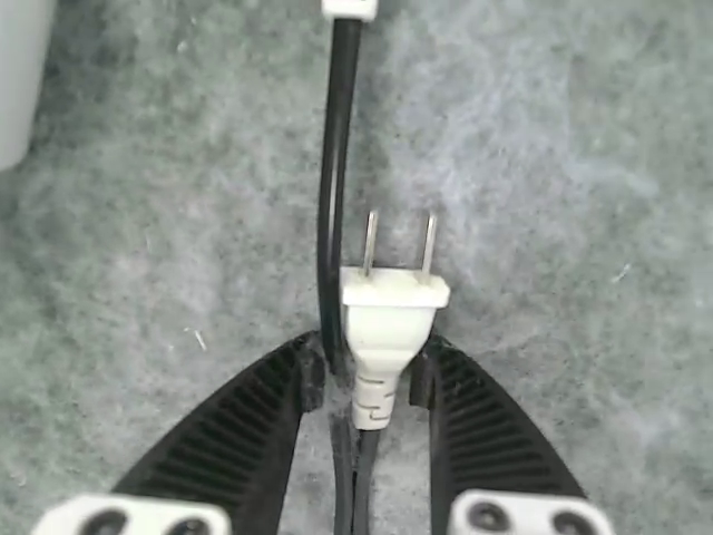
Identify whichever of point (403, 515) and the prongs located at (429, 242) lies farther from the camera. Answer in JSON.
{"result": "point (403, 515)"}
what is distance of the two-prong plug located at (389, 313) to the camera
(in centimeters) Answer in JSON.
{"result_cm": 10.3}
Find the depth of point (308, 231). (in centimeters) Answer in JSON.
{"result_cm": 10.8}
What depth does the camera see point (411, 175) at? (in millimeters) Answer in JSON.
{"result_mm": 104}
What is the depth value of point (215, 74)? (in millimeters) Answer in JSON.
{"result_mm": 96}
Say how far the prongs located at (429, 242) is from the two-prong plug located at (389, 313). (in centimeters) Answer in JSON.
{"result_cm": 1.9}
